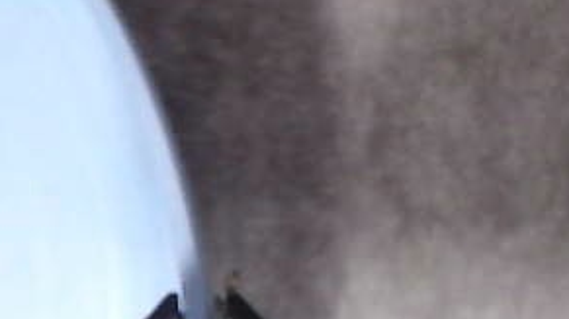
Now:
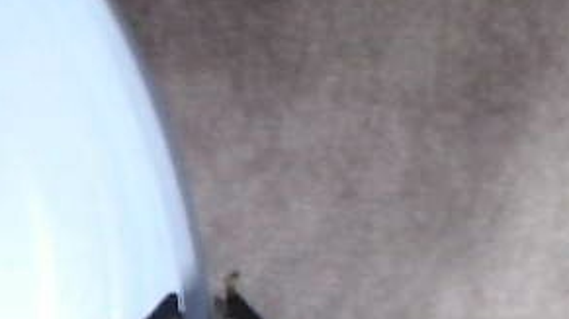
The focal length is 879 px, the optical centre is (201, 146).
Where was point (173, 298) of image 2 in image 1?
on the gripper
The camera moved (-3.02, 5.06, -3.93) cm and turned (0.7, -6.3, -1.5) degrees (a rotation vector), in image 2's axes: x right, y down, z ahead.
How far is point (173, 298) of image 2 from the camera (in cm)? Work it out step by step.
Same point in image 1: it moves with the camera, so can't triangulate
Estimated depth ≈ 12.7 cm
